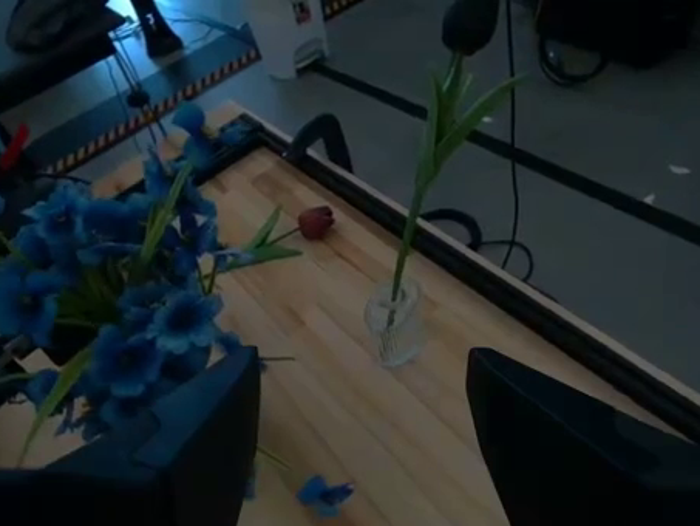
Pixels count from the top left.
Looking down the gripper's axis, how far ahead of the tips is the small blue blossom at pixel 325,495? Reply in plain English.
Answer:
Along the gripper's pointing direction, the small blue blossom at pixel 325,495 lies ahead of the fingertips by 9.8in.
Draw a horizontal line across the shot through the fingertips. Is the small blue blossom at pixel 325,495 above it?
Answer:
No.
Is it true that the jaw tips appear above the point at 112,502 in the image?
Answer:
Yes.
